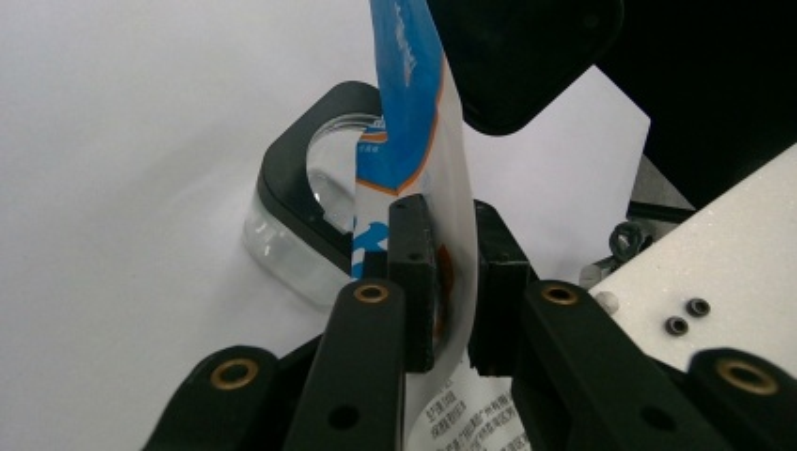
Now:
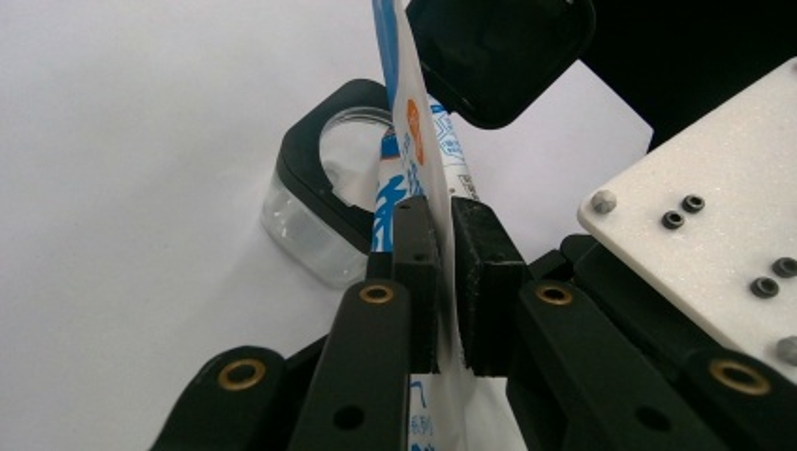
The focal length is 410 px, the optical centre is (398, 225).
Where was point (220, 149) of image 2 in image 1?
[193, 159]
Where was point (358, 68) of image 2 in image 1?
[343, 64]
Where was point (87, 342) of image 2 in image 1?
[41, 393]
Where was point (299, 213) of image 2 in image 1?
[285, 236]
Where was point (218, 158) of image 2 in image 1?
[191, 170]
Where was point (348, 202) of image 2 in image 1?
[342, 225]
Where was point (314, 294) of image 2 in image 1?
[304, 317]
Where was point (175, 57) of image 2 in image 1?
[138, 54]
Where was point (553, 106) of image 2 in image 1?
hidden
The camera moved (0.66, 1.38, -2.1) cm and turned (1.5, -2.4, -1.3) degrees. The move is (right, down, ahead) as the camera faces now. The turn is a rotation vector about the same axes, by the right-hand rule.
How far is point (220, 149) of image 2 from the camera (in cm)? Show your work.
Match in image 1: (193, 159)
Lens distortion: small
Without the rotation = (193, 159) rotated by (-1.5, 2.4, 1.3) degrees = (216, 167)
Disparity in y = 167 − 149 = 18 px
Pixels from centre = 167 − 225 = -58 px
Depth = (focal length × move down − pixels from centre × move ahead) ÷ disparity = (410 × 1.38 − (-58) × (-2.1)) ÷ 18 = (565.8 − 121.8) ÷ 18 = 444 ÷ 18 = 24.7 cm
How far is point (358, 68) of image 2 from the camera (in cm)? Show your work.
Match in image 1: (343, 64)
Lens distortion: small
Without the rotation = (343, 64) rotated by (-1.5, 2.4, 1.3) degrees = (364, 76)
Disparity in y = 76 − 68 = 8 px, too small to triangulate
Depth ≈ 31.4 cm
